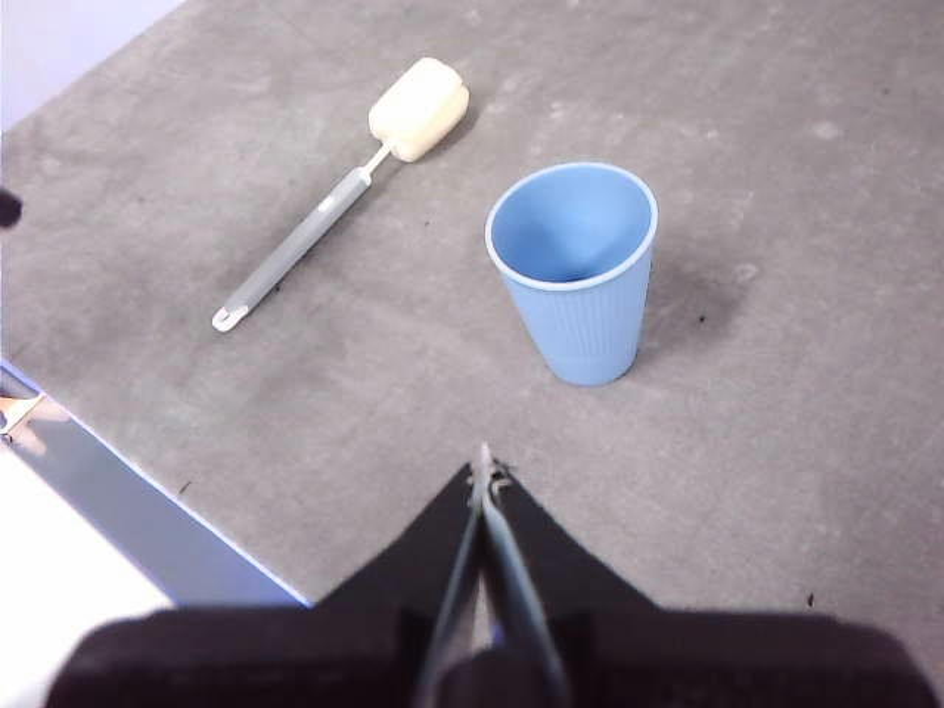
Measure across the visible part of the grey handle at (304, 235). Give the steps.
Physical size ≈ 16.1 cm
Opposite edges: (216, 327), (366, 172)
Size in the image = √((366 − 216)² + (327 − 172)²) = 216 px
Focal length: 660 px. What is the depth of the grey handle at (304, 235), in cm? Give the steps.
Distance = focal length × physical size ÷ size in the image = 660 × 16.1 ÷ 216 = 49.2 cm
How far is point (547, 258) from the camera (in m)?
0.37
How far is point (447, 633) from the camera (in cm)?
8.8
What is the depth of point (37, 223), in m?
0.60
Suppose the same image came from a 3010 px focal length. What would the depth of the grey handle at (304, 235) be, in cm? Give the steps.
Distance = focal length × physical size ÷ size in the image = 3010 × 16.1 ÷ 216 = 224.4 cm
